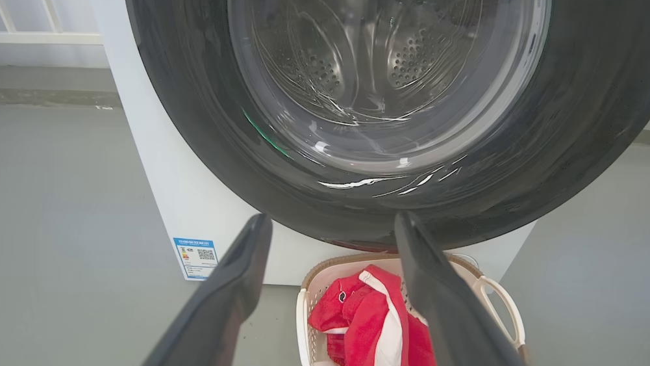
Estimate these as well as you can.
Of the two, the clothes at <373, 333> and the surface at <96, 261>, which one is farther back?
surface at <96, 261>
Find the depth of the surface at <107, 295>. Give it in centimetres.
61.8
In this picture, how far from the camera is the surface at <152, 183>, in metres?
0.487
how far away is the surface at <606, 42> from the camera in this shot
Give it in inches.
11.0
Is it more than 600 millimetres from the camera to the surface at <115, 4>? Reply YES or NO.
NO
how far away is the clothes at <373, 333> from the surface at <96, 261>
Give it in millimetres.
628
